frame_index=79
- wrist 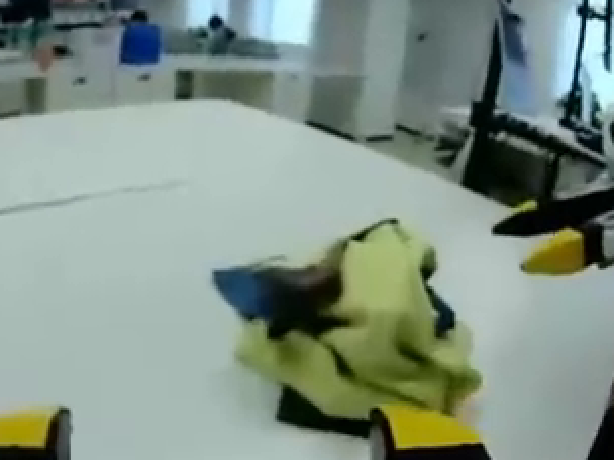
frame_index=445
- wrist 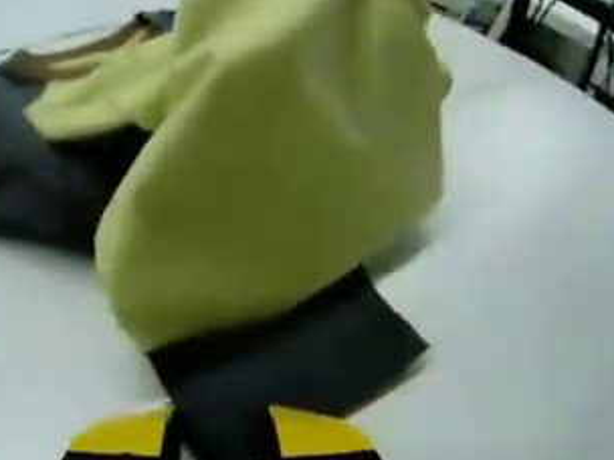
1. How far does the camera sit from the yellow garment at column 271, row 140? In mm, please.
121
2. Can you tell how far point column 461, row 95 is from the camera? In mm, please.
353
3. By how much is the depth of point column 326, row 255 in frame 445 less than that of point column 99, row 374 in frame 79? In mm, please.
90
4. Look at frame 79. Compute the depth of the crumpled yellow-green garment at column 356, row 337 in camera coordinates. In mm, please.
241
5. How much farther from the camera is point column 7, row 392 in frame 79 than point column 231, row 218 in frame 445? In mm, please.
77
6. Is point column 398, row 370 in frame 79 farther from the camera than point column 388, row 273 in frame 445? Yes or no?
Yes
